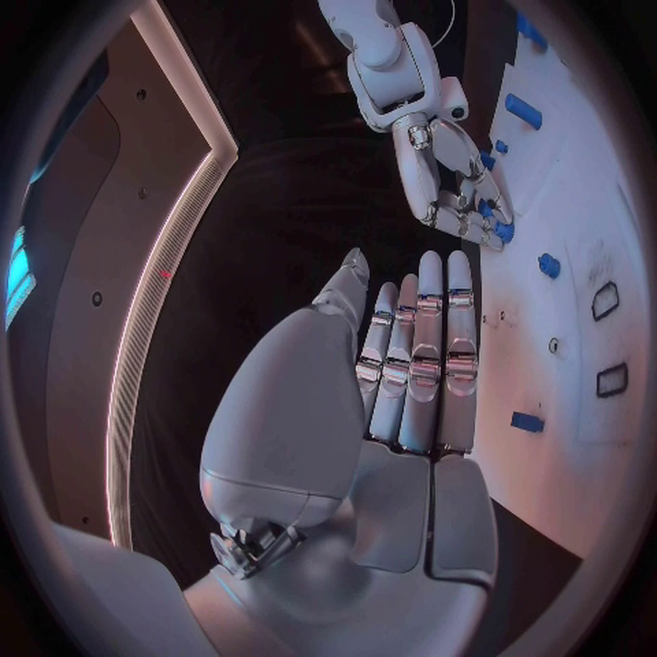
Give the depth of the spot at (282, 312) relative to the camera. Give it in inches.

Depth: 28.1 inches.

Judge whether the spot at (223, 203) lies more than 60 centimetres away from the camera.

yep

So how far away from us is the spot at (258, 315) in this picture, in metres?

I'd estimate 0.731 metres.

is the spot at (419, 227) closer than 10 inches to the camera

nope

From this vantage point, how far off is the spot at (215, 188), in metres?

Depth: 0.959 metres.

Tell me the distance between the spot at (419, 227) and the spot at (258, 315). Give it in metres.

That's roughly 0.719 metres.

